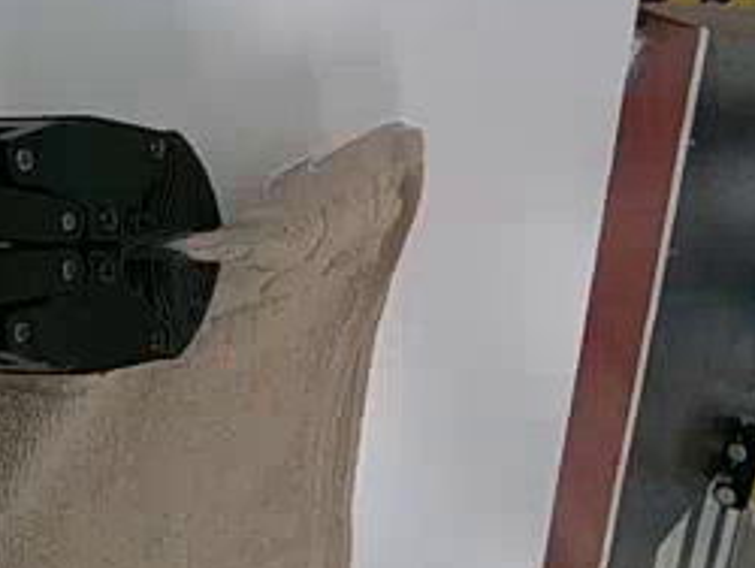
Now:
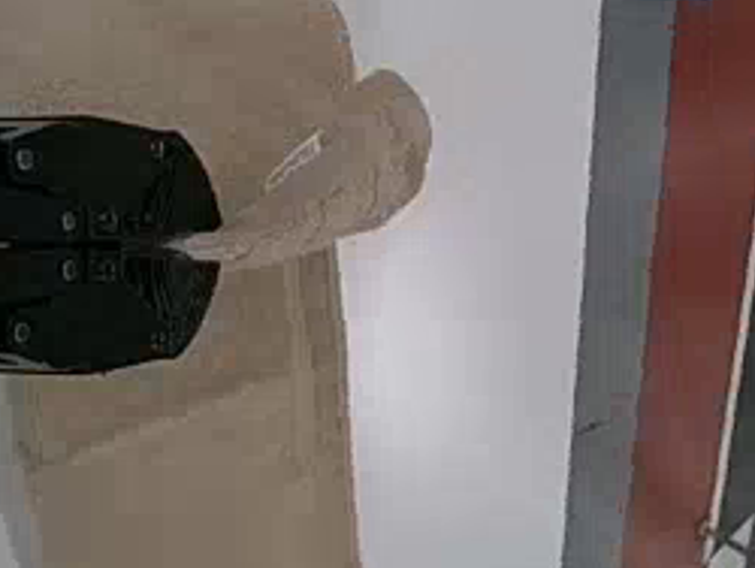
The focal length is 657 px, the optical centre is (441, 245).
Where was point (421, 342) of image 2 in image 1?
out of view
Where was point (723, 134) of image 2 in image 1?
[626, 221]
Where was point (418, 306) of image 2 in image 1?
[417, 542]
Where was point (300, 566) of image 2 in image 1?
out of view
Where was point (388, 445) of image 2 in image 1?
out of view
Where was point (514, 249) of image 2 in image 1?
[508, 460]
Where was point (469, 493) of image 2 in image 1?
out of view
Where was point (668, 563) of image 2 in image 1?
out of view
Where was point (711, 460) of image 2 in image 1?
[598, 531]
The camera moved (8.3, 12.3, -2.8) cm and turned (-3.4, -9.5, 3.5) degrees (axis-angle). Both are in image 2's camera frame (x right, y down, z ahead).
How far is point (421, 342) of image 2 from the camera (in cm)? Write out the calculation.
In image 1: out of view, so can't triangulate
Depth by eye ≈ 46.9 cm
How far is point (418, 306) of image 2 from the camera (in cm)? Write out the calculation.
In image 1: (417, 542)
Lens distortion: small
Corrected for the turn = (417, 542) rotated by (3.4, 9.5, -3.5) degrees = (542, 496)
Parallax in y = 496 − 306 = 190 px
Pixels from centre = 496 − 245 = 251 px
Depth = (focal length × move down − pixels from centre × move ahead) / parallax = (657 × 12.3 − 251 × (-2.8)) / 190 = (8081.1 − (-702.8)) / 190 = 8783.9 / 190 = 46.2 cm
